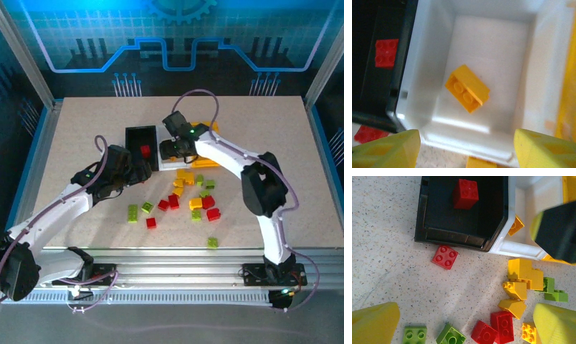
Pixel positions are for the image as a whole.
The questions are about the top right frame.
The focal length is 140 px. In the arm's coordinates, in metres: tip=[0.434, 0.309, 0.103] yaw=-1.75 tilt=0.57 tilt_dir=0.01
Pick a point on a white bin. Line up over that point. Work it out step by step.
White bin: at (415, 104)
Spot straight below the gripper: (474, 118)
Offset right in the picture ≈ -0.051 m
Offset up in the picture ≈ 0.020 m
Picture right, in the arm's axes = (cos(yaw), sin(yaw)) = (cos(-1.75), sin(-1.75)) = (-0.178, -0.984)
Picture up, in the arm's axes = (-sin(yaw), cos(yaw)) = (0.984, -0.178)
Move = offset right × picture right + offset up × picture up = -0.051 × (-0.178, -0.984) + 0.020 × (0.984, -0.178) = (0.029, 0.047) m
Goal = tip + move = (0.434, 0.309) + (0.029, 0.047) = (0.463, 0.356) m
Distance to move = √(0.029² + 0.047²) = 0.055 m
Already lined up (within 0.02 m)? 0.055 ≥ 0.02, so no
